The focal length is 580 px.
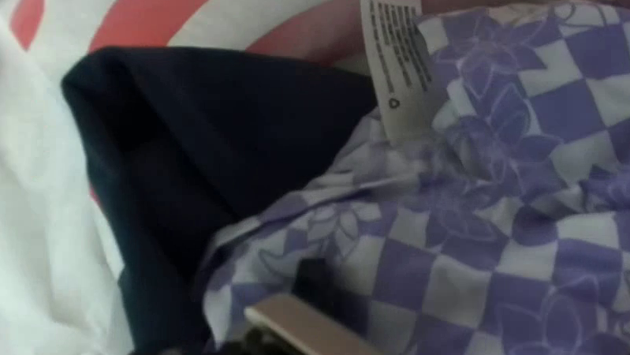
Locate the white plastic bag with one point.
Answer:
(33, 259)

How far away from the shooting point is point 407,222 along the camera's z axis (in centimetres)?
13.3

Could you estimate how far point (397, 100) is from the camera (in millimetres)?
170

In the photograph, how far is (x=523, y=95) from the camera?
0.14m

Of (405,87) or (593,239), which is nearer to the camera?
(593,239)

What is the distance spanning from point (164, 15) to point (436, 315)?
0.12m

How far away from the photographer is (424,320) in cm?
12.2

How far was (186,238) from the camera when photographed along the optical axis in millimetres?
164

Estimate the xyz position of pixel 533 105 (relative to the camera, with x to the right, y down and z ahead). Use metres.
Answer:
(0.053, -0.017, 0.135)

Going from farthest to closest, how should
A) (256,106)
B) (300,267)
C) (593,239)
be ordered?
(256,106)
(300,267)
(593,239)

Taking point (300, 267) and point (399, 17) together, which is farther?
point (399, 17)

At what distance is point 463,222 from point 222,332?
2.52 inches

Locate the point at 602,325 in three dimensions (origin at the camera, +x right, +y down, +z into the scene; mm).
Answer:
(59, 30, 112)

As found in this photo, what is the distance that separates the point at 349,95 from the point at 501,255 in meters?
0.08

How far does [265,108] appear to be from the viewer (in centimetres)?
17.3

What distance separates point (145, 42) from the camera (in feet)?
0.61

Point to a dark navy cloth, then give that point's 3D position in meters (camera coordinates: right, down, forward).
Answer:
(237, 124), at (-0.022, -0.015, 0.171)

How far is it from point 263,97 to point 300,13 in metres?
0.04

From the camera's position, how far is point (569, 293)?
115mm
